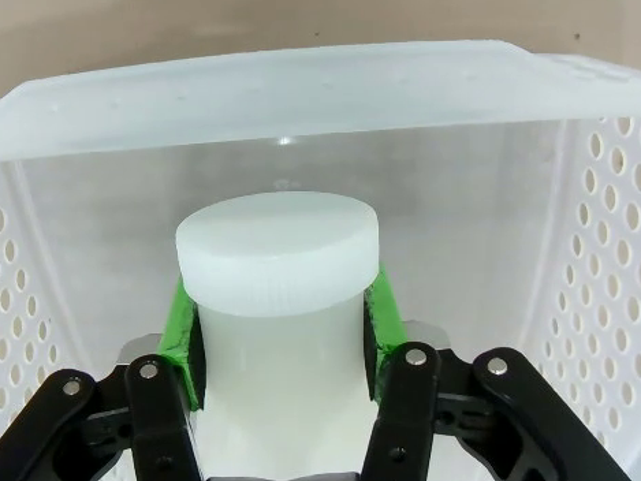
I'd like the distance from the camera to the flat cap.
116 millimeters
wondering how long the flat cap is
52 millimeters
